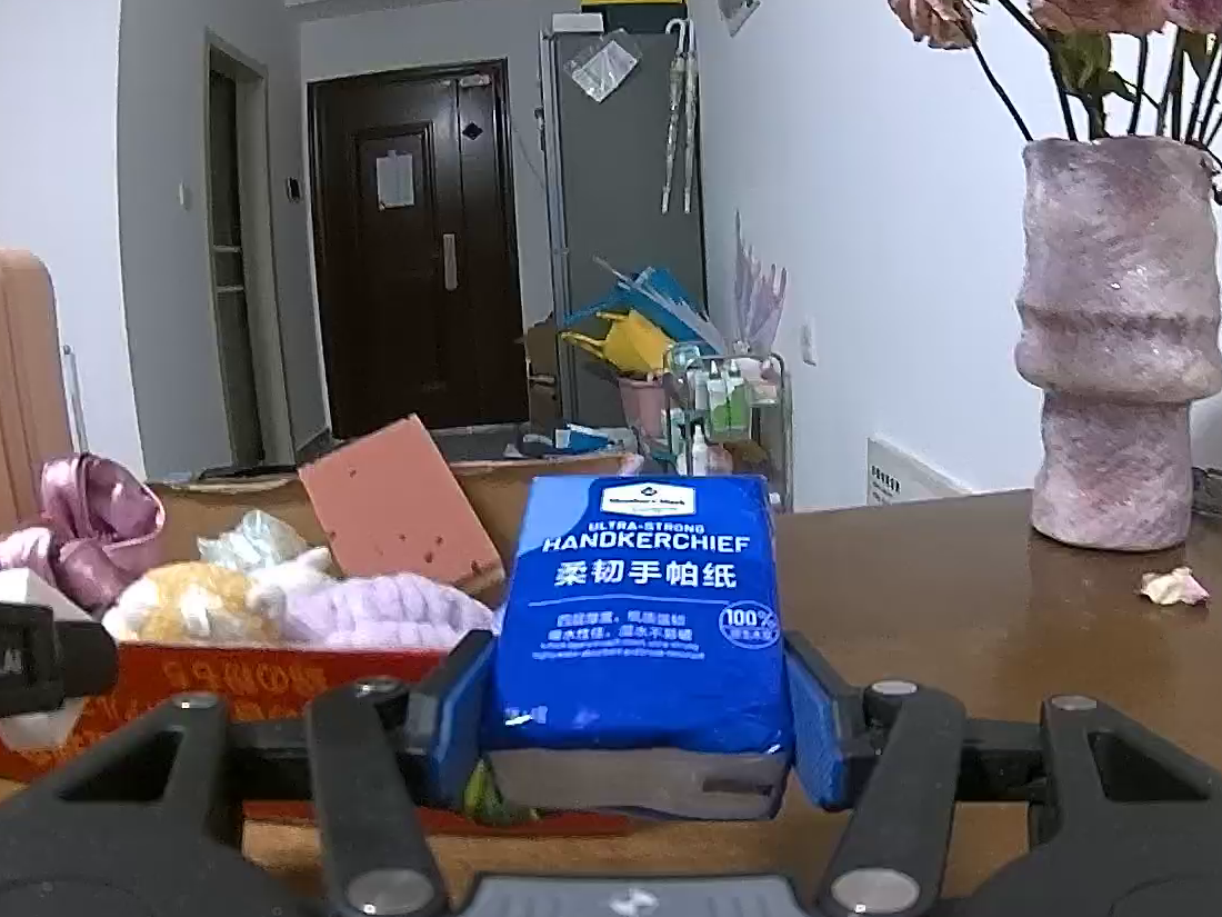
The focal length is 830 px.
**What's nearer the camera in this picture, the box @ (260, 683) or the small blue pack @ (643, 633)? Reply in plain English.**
Should be the small blue pack.

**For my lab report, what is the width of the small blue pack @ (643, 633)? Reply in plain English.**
Roughly 4.7 centimetres.

